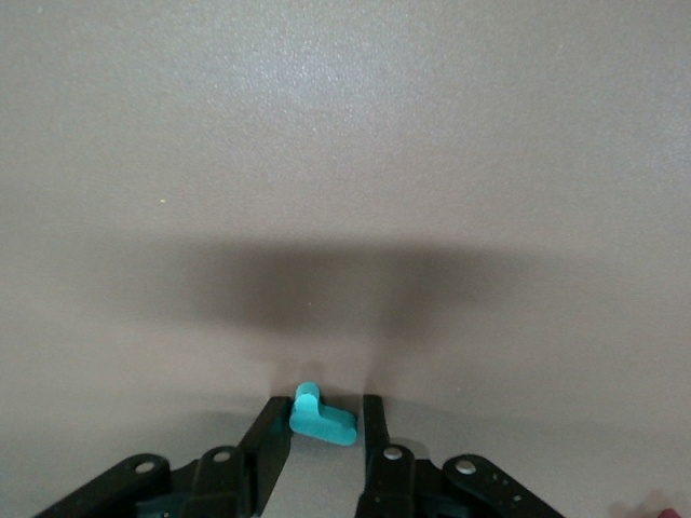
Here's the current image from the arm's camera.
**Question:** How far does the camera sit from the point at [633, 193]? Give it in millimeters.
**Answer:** The z-distance from the camera to the point at [633, 193] is 140 mm.

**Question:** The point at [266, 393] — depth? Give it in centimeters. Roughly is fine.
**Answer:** In camera coordinates, the point at [266, 393] has a depth of 15 cm.

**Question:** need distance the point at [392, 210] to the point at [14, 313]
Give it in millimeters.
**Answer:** distance from the point at [392, 210] to the point at [14, 313] is roughly 134 mm

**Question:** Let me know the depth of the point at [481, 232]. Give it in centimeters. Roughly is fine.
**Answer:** Along the camera's viewing axis, the point at [481, 232] is 14 cm out.

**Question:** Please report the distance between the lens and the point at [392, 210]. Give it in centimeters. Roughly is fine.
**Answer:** The point at [392, 210] lies at roughly 14 cm from the camera.

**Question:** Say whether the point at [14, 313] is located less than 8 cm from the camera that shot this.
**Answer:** no

